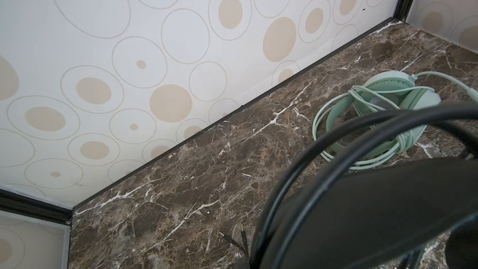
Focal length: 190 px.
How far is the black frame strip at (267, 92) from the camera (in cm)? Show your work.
True span ≈ 113.6 cm
Edge pixels: (73, 209), (393, 17)
Apparent span = √((393 - 73)² + (209 - 17)²) = 373 px
Distance = focal length × true span / apparent span = 190 × 113.6 / 373 = 57.9 cm
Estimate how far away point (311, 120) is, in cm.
49.2
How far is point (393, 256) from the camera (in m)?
0.06
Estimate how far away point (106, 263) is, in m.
0.44
